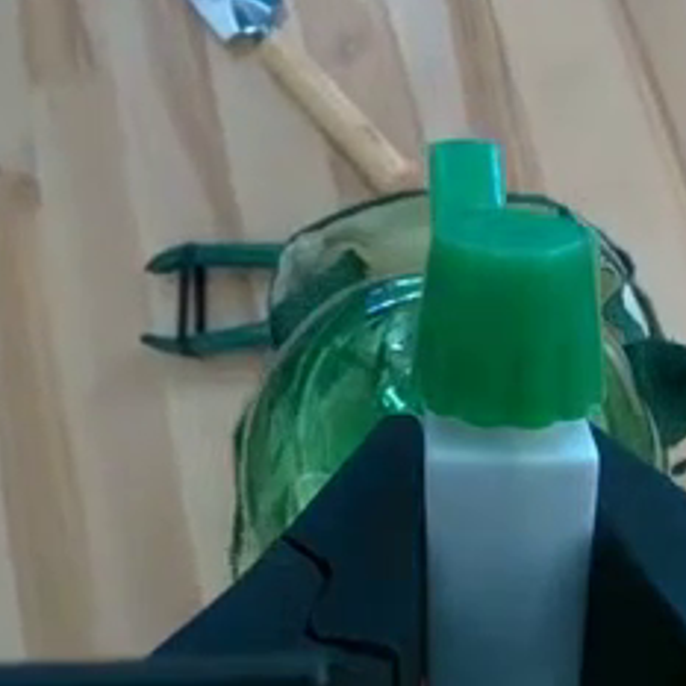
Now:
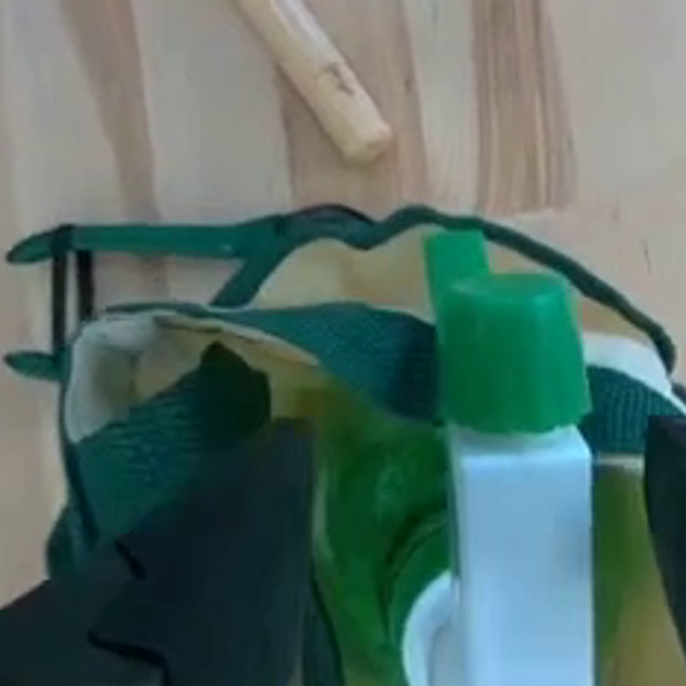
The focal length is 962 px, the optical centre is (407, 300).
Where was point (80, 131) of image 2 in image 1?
[185, 194]
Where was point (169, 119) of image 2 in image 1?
[248, 179]
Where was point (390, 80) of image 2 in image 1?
[405, 131]
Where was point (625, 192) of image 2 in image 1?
[581, 193]
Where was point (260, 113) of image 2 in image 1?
[314, 168]
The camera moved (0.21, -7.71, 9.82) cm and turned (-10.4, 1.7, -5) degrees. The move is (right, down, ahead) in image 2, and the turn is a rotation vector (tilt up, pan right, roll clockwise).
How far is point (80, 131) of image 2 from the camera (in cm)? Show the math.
Match in image 1: (185, 194)
Lens distortion: small
Corrected for the turn = (185, 194) rotated by (10.4, -1.7, 5) degrees = (164, -11)
Disparity in y = -11 - 131 = -142 px
Pixels from centre = -11 - 300 = -311 px
Depth = (focal length * move down - pixels from centre * move ahead) / disparity = (962 * (-7.71) - (-311) * 9.82) / (-142) = (-7417.02 - (-3054.02)) / (-142) = -4363 / (-142) = 30.7 cm
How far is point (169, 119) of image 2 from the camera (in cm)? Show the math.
Match in image 1: (248, 179)
Lens distortion: small
Corrected for the turn = (248, 179) rotated by (10.4, -1.7, 5) degrees = (231, -21)
Disparity in y = -21 - 119 = -140 px
Pixels from centre = -21 - 300 = -321 px
Depth = (focal length * move down - pixels from centre * move ahead) / disparity = (962 * (-7.71) - (-321) * 9.82) / (-140) = (-7417.02 - (-3152.22)) / (-140) = -4264.8 / (-140) = 30.5 cm
